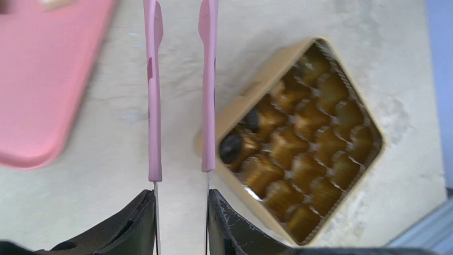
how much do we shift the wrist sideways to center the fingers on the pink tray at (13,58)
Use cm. 15.5 centimetres to the left or so.
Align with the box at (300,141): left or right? My answer: right.
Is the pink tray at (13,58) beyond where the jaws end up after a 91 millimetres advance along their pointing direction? yes
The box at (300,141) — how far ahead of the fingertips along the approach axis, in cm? Around 12.7 centimetres forward.
